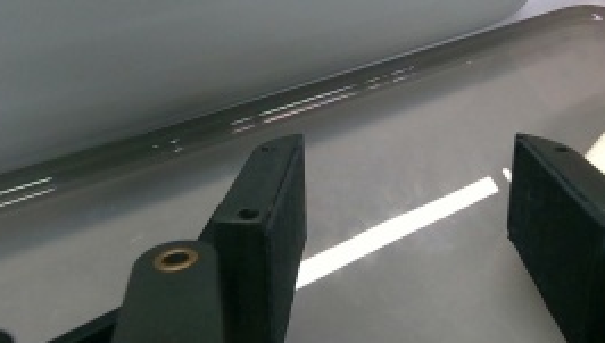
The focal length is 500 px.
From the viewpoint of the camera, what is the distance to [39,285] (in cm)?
13.7

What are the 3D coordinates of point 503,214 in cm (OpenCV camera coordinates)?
(6.8, 1.5, 16.0)

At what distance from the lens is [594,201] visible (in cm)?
7.1

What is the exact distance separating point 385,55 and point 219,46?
71mm

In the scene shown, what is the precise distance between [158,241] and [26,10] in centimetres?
6.8

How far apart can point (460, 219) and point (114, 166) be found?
10.9 centimetres

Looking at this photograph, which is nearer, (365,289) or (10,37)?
(10,37)

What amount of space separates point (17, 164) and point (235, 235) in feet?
0.332

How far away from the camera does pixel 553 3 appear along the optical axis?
224 mm

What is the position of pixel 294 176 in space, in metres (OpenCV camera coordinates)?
(-0.001, 0.001, 0.091)

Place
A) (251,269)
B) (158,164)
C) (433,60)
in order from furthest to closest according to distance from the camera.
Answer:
(433,60)
(158,164)
(251,269)

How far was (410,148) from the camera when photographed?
0.560 feet

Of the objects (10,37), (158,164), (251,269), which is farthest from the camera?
(158,164)

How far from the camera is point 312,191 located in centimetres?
15.8

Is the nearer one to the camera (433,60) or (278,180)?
(278,180)

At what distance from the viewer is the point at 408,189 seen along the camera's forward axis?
162mm

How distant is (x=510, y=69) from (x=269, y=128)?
10.5cm

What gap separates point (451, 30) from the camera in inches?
7.55

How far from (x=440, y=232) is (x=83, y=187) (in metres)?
0.108

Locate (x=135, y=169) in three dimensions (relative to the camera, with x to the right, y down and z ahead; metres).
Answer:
(-0.050, -0.001, 0.157)

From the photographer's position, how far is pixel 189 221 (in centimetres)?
15.0

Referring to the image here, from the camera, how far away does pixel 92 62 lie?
12.5 centimetres

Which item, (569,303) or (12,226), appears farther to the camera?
(12,226)
